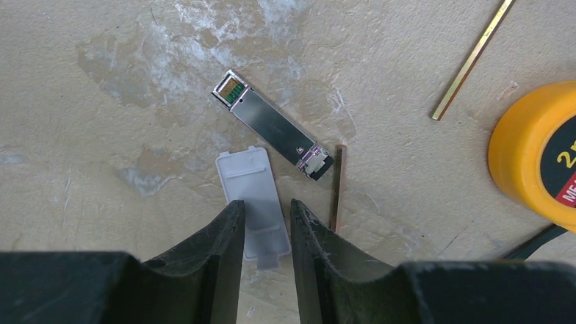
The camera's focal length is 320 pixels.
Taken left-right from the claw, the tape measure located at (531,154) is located 0.101 metres right.
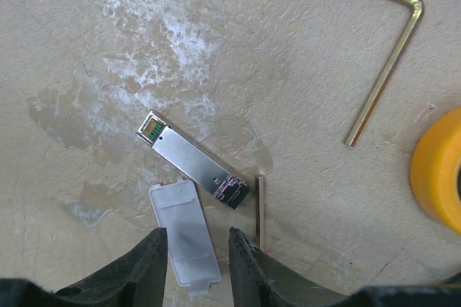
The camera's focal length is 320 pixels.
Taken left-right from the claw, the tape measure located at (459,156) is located 0.095 metres right.
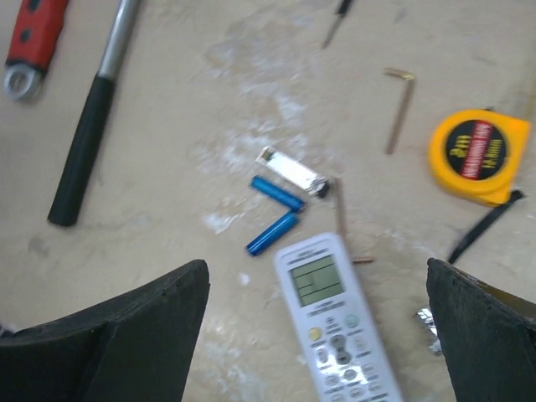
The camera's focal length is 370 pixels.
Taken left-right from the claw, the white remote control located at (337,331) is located 0.011 metres right.
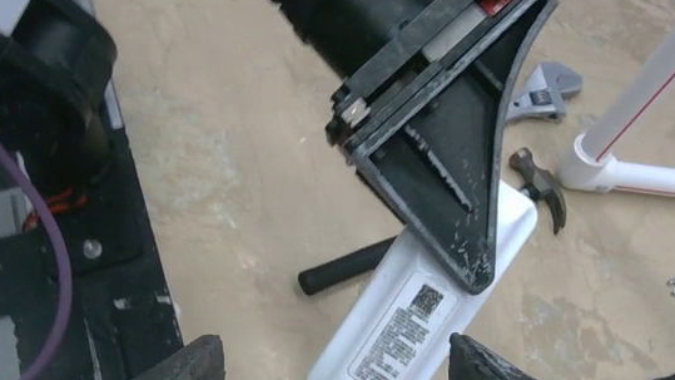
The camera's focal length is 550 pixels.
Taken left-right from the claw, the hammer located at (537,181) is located 0.172 metres right.
